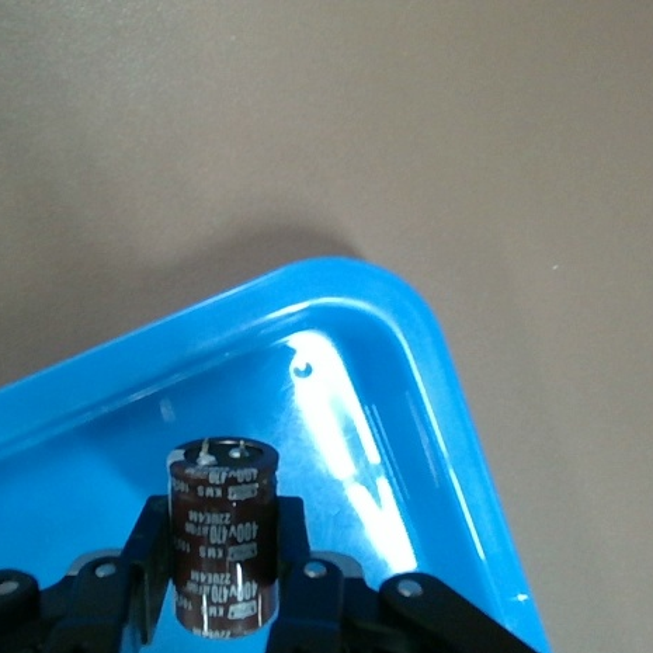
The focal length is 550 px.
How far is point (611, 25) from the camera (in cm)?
17.6
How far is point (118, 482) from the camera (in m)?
0.180
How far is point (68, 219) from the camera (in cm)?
16.7
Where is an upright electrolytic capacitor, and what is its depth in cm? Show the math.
Pixel: (223, 517)
Opposite edges: (223, 438), (223, 638)
Size in the image = 638 - 438 = 200 px
Physical size: about 5.1 cm
Depth = focal length * physical size / size in the image = 550 * 5.1 / 200 = 14.0 cm
